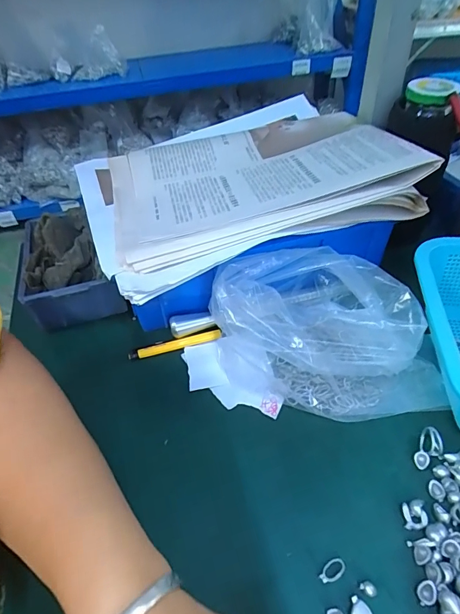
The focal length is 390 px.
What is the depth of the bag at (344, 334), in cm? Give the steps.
Edges: (216, 322), (426, 322)
Actual span ≈ 18.4 cm
Apparent span = 426 - 216 = 210 px
Distance = focal length · actual span / apparent span = 390 · 18.4 / 210 = 34.2 cm
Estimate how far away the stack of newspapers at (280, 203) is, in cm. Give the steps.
Edges: (98, 262), (438, 157)
Actual span ≈ 36.1 cm
Apparent span = √((438 - 98)² + (262 - 157)²) = 356 px
Distance = focal length · actual span / apparent span = 390 · 36.1 / 356 = 39.5 cm
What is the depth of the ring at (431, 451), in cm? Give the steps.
Edges: (433, 427), (419, 470)
Actual span ≈ 3.4 cm
Apparent span = √((433 - 419)² + (470 - 427)²) = 45 px
Distance = focal length · actual span / apparent span = 390 · 3.4 / 45 = 29.5 cm
